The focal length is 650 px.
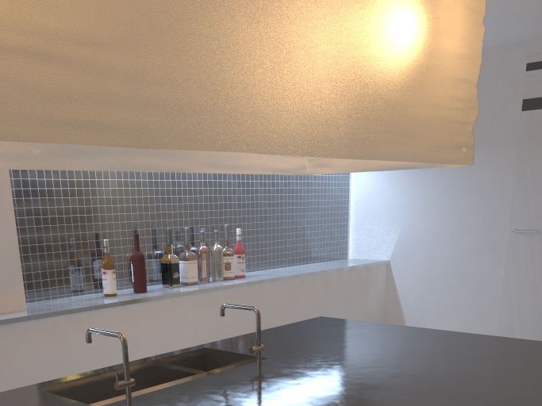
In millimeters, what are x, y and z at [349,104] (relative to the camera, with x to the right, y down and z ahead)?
(121, -141, 1137)

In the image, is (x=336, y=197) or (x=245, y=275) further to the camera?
(x=336, y=197)

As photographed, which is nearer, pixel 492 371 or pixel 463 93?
pixel 492 371

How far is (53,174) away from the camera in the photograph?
6.64ft

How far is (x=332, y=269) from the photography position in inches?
109

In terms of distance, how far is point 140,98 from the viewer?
2.66ft

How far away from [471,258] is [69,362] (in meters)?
1.79

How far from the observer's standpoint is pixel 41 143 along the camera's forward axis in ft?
3.93

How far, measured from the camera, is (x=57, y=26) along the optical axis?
73 cm

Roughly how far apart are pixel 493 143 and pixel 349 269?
72 cm

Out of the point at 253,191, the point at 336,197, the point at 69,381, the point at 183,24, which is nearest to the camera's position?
the point at 183,24

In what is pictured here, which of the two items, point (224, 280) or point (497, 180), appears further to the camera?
point (497, 180)

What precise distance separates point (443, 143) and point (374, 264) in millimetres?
1659

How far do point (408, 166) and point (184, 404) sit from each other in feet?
2.69

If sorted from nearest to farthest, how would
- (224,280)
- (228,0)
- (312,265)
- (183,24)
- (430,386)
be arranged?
1. (183,24)
2. (228,0)
3. (430,386)
4. (224,280)
5. (312,265)

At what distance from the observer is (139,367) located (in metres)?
1.33

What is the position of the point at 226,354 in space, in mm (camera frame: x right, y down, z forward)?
(-98, 329, 1443)

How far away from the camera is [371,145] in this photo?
119 centimetres

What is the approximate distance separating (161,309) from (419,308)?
55.1 inches

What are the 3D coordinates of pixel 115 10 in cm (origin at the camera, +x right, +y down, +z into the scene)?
(-17, -19, 79)

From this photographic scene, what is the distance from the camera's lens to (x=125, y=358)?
105 centimetres

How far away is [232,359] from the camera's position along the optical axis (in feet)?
4.70

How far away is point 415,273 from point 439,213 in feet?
0.88
